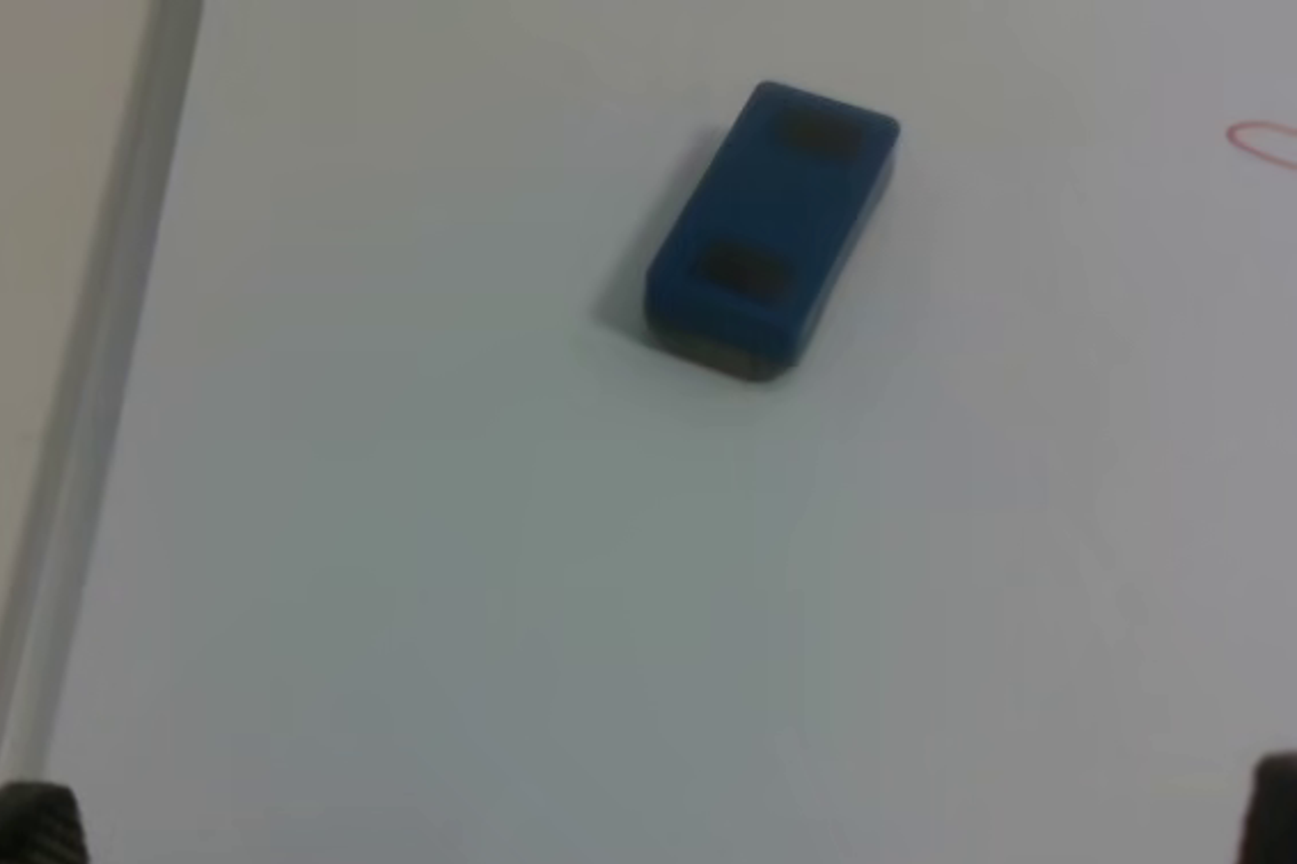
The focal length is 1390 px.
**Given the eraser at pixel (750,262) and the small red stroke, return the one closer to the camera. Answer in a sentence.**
The eraser is nearer the lens.

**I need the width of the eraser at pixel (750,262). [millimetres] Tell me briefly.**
Best guess: 47 mm.

